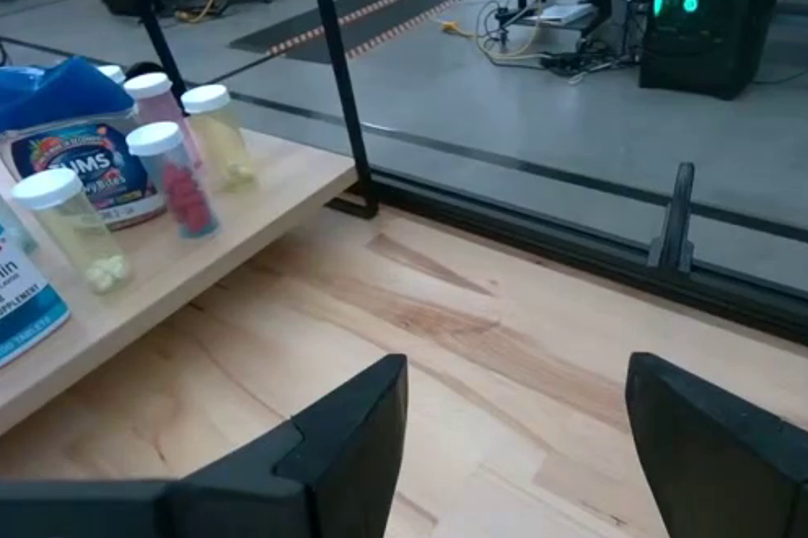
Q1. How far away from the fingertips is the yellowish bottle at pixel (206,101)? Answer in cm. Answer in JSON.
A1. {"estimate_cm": 29.7}

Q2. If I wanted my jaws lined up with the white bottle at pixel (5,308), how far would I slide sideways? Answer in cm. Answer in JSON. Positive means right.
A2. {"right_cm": -22.0}

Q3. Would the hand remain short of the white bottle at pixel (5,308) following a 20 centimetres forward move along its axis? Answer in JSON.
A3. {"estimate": false}

